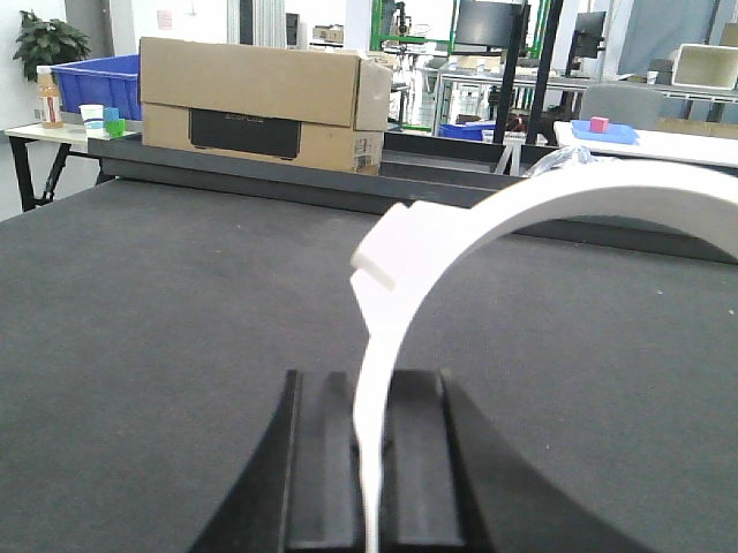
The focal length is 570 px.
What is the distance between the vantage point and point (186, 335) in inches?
26.75

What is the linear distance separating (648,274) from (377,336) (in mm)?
911

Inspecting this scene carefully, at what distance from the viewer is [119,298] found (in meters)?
0.751

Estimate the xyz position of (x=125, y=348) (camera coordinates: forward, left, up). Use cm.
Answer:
(64.9, 27.1, -10.0)

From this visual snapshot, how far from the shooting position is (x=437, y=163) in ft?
6.035

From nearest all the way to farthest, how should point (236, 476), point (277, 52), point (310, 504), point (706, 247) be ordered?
point (310, 504), point (236, 476), point (706, 247), point (277, 52)

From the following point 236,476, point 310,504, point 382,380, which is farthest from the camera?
point 236,476

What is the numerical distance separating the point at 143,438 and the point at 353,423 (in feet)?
1.597

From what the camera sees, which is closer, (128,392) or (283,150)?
(128,392)

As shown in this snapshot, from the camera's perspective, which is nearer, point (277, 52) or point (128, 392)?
point (128, 392)

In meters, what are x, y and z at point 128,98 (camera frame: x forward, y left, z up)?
(1.795, 0.739, 0.507)

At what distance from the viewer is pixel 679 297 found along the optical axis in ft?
2.739

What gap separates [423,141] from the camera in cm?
189.9

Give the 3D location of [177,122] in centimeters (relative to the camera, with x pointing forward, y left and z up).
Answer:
(117.7, 38.6, 28.3)

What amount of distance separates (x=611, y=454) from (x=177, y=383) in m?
0.430

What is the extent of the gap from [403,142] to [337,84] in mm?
897

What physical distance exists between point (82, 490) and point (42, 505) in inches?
1.14

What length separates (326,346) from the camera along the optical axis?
0.677m

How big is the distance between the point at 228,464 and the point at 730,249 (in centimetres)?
44.5

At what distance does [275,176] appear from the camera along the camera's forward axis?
1.130 metres

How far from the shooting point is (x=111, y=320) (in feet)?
2.302

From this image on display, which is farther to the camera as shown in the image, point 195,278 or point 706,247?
point 706,247

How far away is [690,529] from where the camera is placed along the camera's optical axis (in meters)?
0.454
